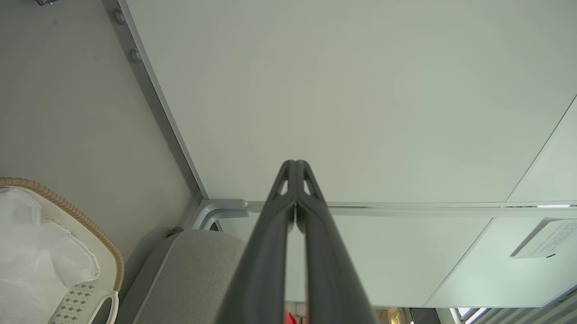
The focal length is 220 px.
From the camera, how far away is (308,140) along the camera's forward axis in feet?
2.17

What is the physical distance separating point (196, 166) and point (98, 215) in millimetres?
317

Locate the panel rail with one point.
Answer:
(171, 131)

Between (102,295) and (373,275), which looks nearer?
(102,295)

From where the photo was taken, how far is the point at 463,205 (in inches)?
29.35

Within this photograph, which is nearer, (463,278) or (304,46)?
(304,46)

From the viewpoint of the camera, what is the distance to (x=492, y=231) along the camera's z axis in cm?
78.4

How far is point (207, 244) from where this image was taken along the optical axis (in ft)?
2.04

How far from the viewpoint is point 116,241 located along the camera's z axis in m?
0.54

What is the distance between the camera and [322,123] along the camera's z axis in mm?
622

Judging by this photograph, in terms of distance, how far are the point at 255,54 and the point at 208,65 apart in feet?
0.41

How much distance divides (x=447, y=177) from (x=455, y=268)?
560mm

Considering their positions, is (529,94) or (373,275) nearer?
(529,94)

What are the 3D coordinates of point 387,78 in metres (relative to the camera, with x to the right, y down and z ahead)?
(0.236, -0.181, 0.529)

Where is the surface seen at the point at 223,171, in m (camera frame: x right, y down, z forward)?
(-0.232, 0.063, 0.773)

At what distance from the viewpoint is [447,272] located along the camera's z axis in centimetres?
96.7

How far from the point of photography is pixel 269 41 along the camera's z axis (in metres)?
0.51

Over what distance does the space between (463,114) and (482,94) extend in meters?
0.06
